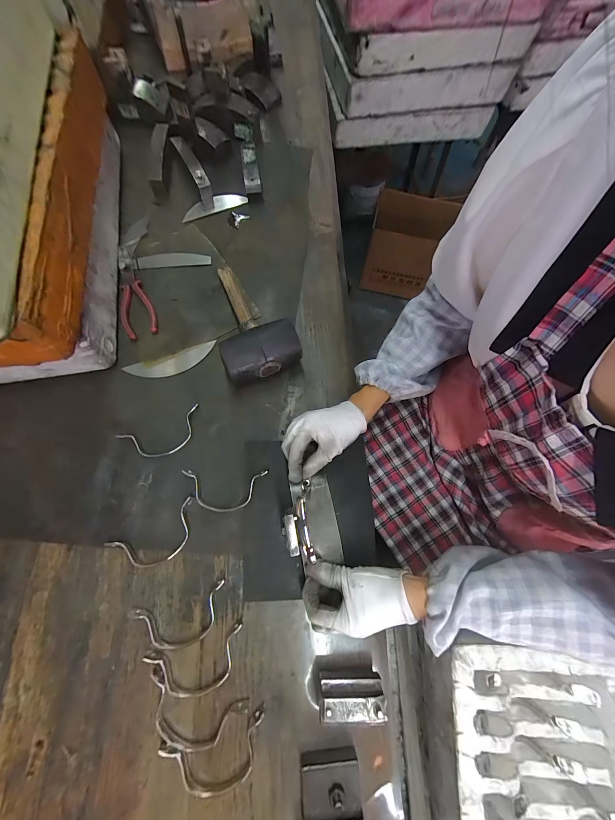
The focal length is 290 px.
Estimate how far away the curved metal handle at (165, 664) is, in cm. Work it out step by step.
Opposite edges: (143, 661), (242, 626)
True size ≈ 12.9 cm
Size in the image = √((242 - 143)² + (661 - 626)²) = 105 px
Distance from the camera = focal length · true size / size in the image = 290 · 12.9 / 105 = 35.6 cm
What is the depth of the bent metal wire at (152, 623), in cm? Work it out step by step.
Opposite edges: (130, 617), (225, 583)
True size ≈ 12.8 cm
Size in the image = √((225 - 130)² + (617 - 583)²) = 101 px
Distance from the camera = focal length · true size / size in the image = 290 · 12.8 / 101 = 36.8 cm
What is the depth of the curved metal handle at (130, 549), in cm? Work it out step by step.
Opposite edges: (105, 547), (192, 497)
True size ≈ 13.6 cm
Size in the image = √((192 - 105)² + (547 - 497)²) = 100 px
Distance from the camera = focal length · true size / size in the image = 290 · 13.6 / 100 = 39.4 cm
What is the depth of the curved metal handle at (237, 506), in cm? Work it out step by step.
Opposite edges: (181, 472), (268, 471)
True size ≈ 12.5 cm
Size in the image = √((268 - 181)² + (472 - 471)²) = 87 px
Distance from the camera = focal length · true size / size in the image = 290 · 12.5 / 87 = 41.7 cm
